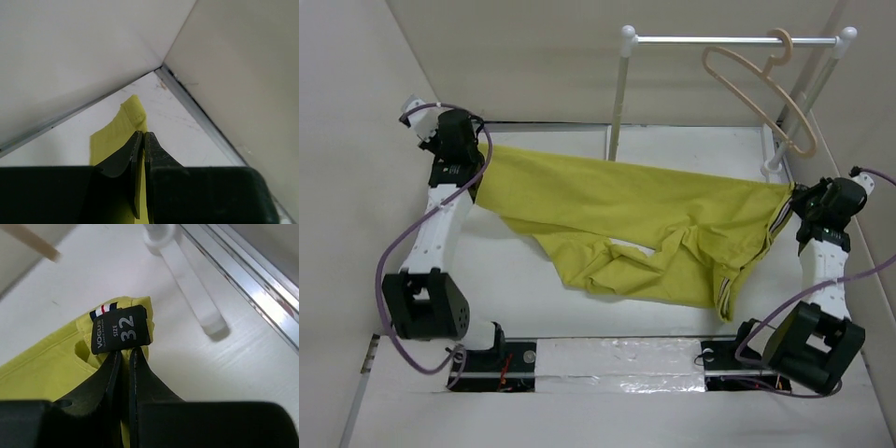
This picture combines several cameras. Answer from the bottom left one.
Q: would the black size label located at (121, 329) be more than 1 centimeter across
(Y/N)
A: Y.
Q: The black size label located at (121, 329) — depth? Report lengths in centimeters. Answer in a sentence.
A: The black size label located at (121, 329) appears at a camera distance of 12.5 centimeters.
